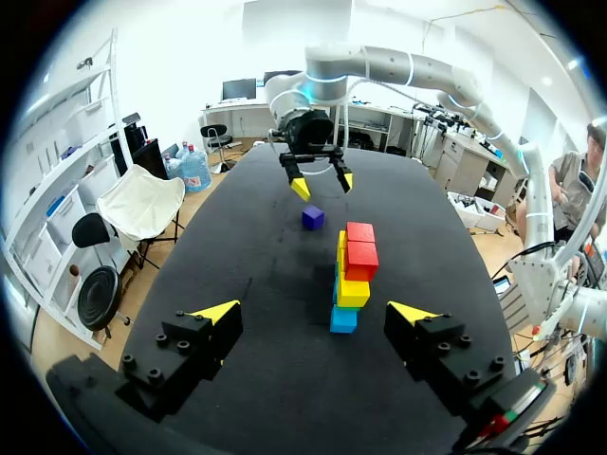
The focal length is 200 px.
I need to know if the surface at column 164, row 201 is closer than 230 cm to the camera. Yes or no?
yes
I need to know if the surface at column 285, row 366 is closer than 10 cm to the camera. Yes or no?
no
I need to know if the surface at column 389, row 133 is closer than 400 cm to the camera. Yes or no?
yes
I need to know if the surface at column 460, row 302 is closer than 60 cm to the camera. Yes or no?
yes
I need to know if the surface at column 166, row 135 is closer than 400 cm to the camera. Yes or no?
yes
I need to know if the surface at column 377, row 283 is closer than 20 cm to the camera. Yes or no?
no
